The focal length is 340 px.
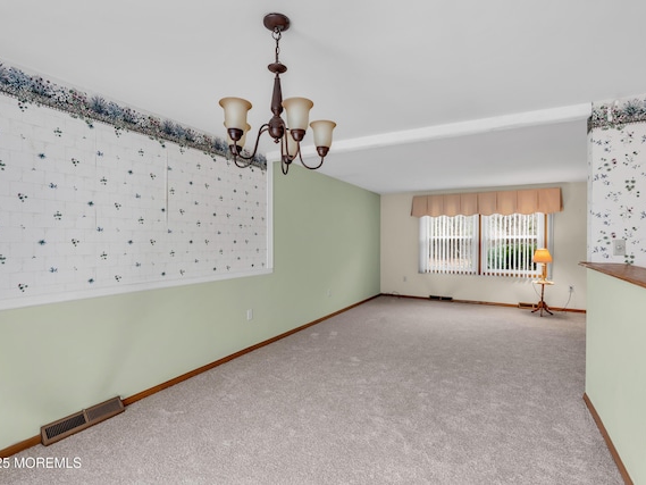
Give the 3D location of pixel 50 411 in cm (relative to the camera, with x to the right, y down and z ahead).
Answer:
(-173, 108, 218)

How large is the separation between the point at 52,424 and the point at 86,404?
21 cm

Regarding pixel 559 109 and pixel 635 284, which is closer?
pixel 635 284

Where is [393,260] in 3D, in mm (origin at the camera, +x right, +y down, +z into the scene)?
(1495, 385, 7053)

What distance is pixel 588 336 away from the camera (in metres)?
2.51

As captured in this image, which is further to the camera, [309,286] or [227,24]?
[309,286]

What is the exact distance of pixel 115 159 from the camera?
254 cm

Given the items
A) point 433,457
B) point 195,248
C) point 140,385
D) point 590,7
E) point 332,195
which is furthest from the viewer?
point 332,195

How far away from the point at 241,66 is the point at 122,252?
5.35 ft

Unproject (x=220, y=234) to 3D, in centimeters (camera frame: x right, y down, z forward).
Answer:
(-103, -8, 342)

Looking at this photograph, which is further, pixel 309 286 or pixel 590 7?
pixel 309 286

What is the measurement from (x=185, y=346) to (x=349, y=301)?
332cm

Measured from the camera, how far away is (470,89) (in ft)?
7.66

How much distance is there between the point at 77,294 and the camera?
2.32 meters

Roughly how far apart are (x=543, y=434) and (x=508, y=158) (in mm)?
3085

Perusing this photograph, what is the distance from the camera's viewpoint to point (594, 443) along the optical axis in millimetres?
1987

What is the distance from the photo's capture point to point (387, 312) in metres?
5.57

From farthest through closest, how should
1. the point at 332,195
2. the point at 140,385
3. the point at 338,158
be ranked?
1. the point at 332,195
2. the point at 338,158
3. the point at 140,385

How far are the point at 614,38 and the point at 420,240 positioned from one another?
17.0ft

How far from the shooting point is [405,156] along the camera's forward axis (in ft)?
13.1

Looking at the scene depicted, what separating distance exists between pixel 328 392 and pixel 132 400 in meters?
1.51

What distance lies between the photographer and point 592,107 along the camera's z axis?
250cm

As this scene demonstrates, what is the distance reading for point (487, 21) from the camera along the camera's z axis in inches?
62.6
